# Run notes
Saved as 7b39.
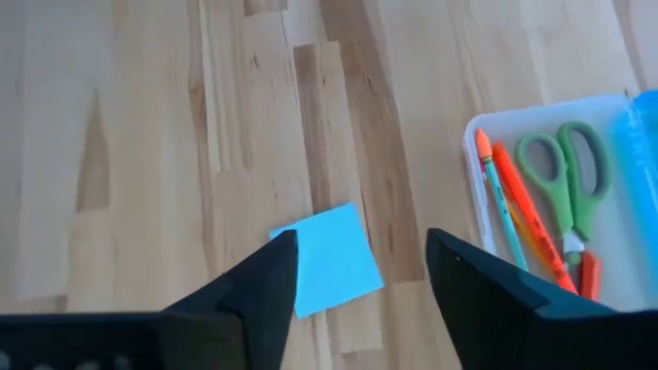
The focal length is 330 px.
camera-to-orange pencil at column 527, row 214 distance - 27.7 centimetres
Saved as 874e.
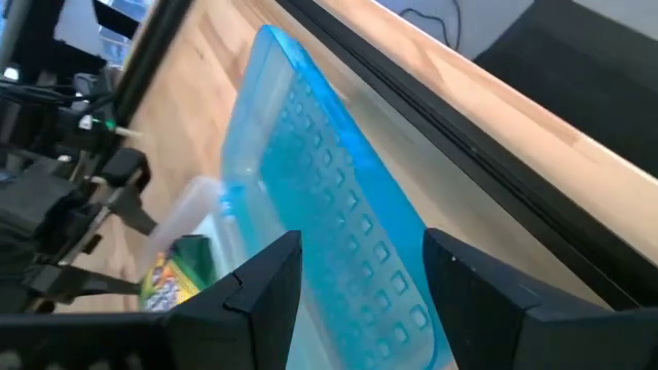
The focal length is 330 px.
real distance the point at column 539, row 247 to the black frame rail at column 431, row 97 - 9.7 centimetres
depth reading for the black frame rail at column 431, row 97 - 19.3 centimetres
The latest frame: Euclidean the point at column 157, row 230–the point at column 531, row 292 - 35.4 centimetres
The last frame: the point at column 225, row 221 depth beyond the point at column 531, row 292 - 19.5 centimetres
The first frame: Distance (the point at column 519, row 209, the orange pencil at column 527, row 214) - 0.9 centimetres
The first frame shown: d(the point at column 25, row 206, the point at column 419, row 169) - 36.1 centimetres
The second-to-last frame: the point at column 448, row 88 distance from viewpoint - 30.8 centimetres
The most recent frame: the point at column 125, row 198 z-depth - 32.4 centimetres
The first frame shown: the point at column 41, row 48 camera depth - 33.0 centimetres
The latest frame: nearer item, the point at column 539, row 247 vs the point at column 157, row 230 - the point at column 539, row 247
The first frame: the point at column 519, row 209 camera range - 28.4 centimetres
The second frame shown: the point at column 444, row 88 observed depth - 19.5 centimetres
